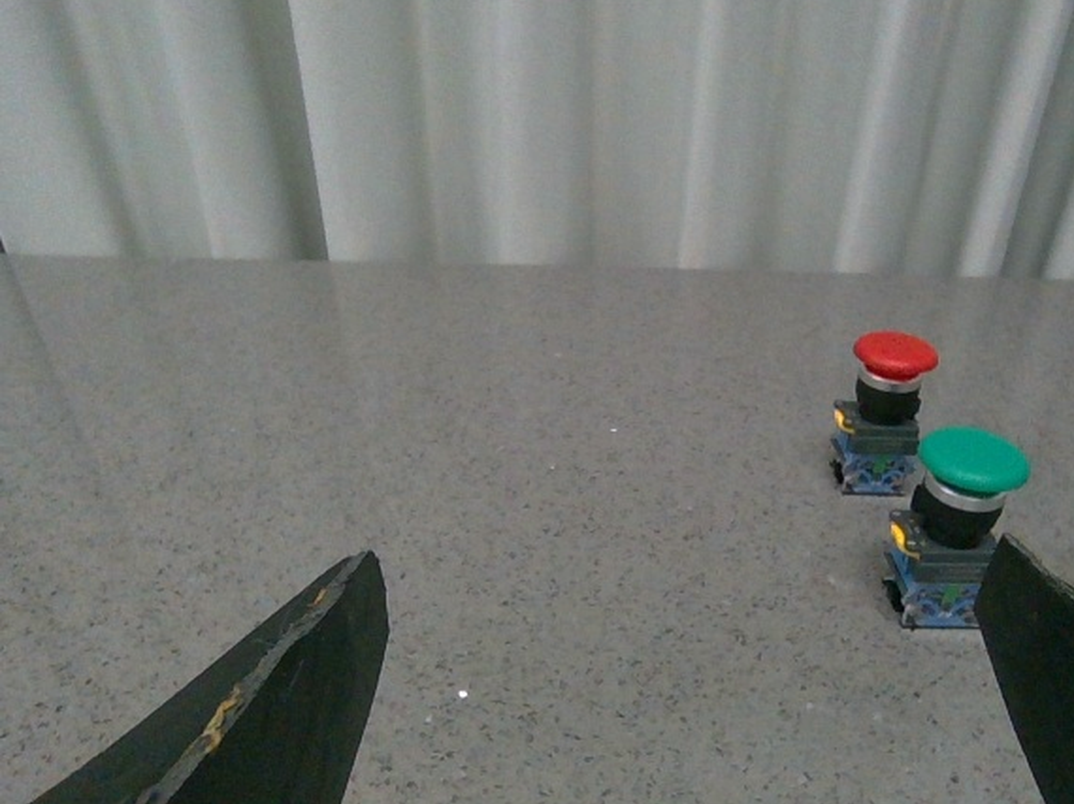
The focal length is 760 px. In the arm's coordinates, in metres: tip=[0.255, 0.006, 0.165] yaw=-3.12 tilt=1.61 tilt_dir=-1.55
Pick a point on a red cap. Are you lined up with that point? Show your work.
Red cap: pixel (894, 354)
Spot straight below the gripper: below the image
Gap right in the image ≈ 0.128 m
Gap up in the image ≈ 0.239 m
Image right, in the arm's axes = (cos(yaw), sin(yaw)) = (cos(-3.12), sin(-3.12)) = (-1.000, -0.022)
Image up, in the arm's axes = (-sin(yaw), cos(yaw)) = (0.022, -1.000)
Move = gap right · image right + gap up · image up = 0.128 · (-1.000, -0.022) + 0.239 · (0.022, -1.000) = (-0.123, -0.242) m
New position = tip + move = (0.255, 0.006) + (-0.123, -0.242) = (0.132, -0.236) m
Length of the move = √((-0.123)² + (-0.242)²) = 0.271 m
Lined up (within 0.02 m)? 0.271 ≥ 0.02, so no
